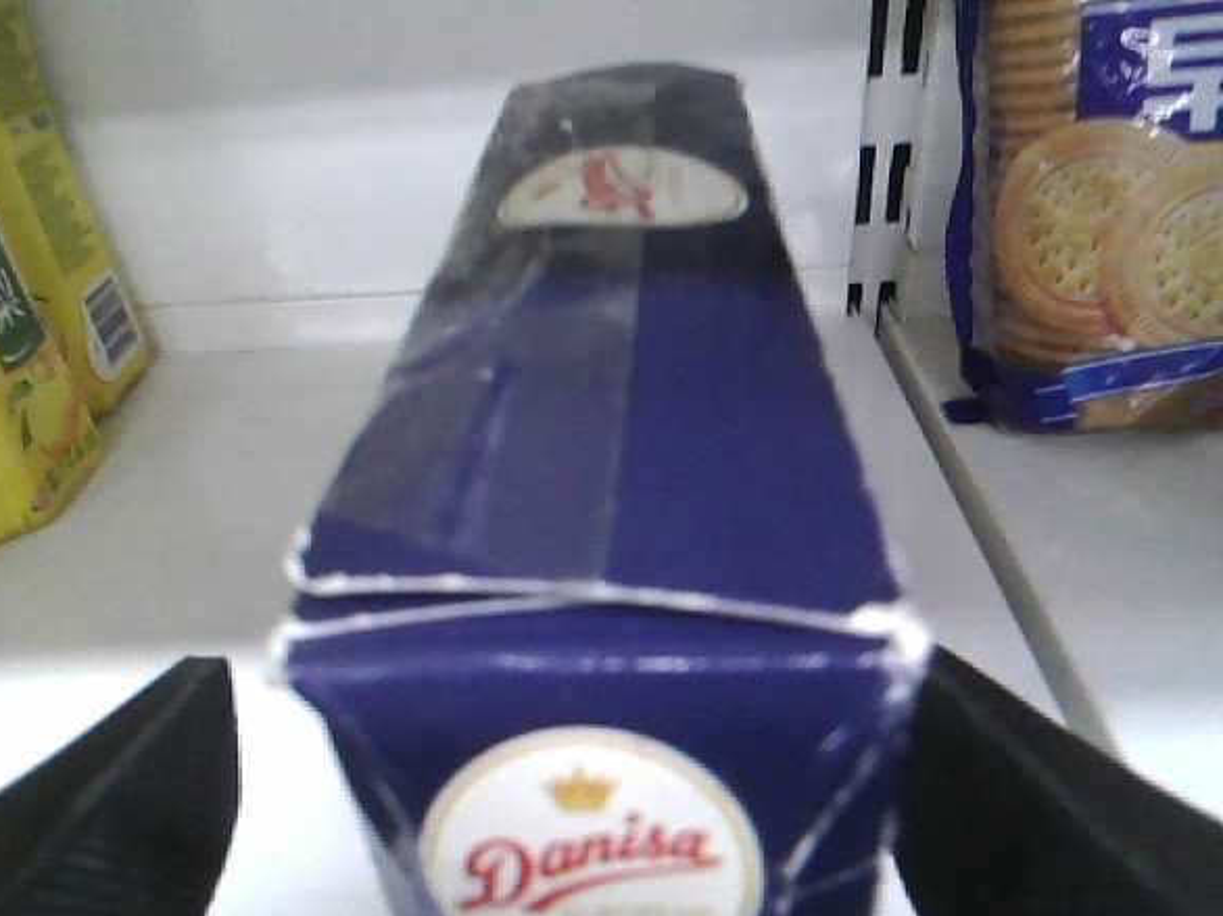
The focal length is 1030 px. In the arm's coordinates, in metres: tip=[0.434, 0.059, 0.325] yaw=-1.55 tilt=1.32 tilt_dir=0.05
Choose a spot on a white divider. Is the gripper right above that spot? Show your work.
White divider: at (975, 518)
Spot straight below the gripper: (554, 722)
Error right in the image ≈ 0.104 m
Error up in the image ≈ 0.130 m
Image right, in the arm's axes = (cos(yaw), sin(yaw)) = (cos(-1.55), sin(-1.55)) = (0.021, -1.000)
Image up, in the arm's axes = (-sin(yaw), cos(yaw)) = (1.000, 0.021)
Move = error right × image right + error up × image up = 0.104 × (0.021, -1.000) + 0.130 × (1.000, 0.021) = (0.132, -0.101) m
Goal = tip + move = (0.434, 0.059) + (0.132, -0.101) = (0.566, -0.042) m
Distance to move = √(0.132² + (-0.101)²) = 0.166 m
Lined up (within 0.02 m)? 0.166 ≥ 0.02, so no
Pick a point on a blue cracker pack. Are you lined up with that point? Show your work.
Blue cracker pack: at (1098, 211)
Spot straight below the gripper: (554, 722)
Error right in the image ≈ 0.135 m
Error up in the image ≈ 0.165 m
Image right, in the arm's axes = (cos(yaw), sin(yaw)) = (cos(-1.55), sin(-1.55)) = (0.021, -1.000)
Image up, in the arm's axes = (-sin(yaw), cos(yaw)) = (1.000, 0.021)
Move = error right × image right + error up × image up = 0.135 × (0.021, -1.000) + 0.165 × (1.000, 0.021) = (0.168, -0.132) m
Goal = tip + move = (0.434, 0.059) + (0.168, -0.132) = (0.602, -0.073) m
Distance to move = √(0.168² + (-0.132)²) = 0.214 m
Lined up (within 0.02 m)? 0.214 ≥ 0.02, so no
